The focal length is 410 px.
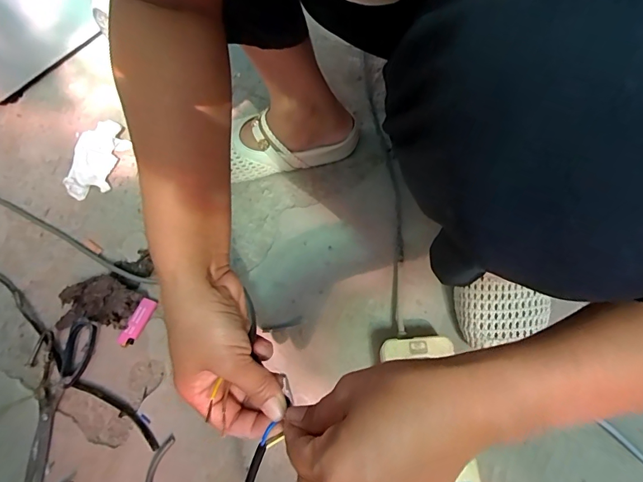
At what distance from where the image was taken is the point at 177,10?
0.937ft

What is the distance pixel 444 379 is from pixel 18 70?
0.896 m

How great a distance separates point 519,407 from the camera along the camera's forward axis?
0.679 feet

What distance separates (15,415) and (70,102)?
542 mm

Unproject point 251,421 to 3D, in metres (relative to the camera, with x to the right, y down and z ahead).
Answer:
(-0.051, 0.130, 0.296)

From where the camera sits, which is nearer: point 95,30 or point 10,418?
point 10,418

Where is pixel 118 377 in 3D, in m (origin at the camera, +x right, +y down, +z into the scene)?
(-0.241, 0.162, 0.489)

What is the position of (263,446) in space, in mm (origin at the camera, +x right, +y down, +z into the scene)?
(-41, 145, 290)

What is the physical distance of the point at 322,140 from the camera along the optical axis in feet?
1.851

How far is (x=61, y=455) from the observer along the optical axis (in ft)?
1.473

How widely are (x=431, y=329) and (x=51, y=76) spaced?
0.836 metres

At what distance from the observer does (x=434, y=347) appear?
44.0 centimetres

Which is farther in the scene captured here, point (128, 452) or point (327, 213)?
point (327, 213)

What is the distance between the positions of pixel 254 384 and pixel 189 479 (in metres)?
0.227

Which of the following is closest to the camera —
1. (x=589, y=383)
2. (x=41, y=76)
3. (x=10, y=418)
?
(x=589, y=383)

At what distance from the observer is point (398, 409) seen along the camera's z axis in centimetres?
21.7

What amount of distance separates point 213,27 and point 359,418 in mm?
290

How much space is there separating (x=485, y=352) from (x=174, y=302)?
19.1 cm

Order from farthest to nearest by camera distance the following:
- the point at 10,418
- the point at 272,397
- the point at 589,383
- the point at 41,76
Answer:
the point at 41,76
the point at 10,418
the point at 272,397
the point at 589,383

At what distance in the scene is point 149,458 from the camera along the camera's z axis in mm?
436

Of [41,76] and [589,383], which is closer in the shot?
[589,383]

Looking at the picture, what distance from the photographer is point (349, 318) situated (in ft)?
1.625

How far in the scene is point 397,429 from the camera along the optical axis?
0.701 ft
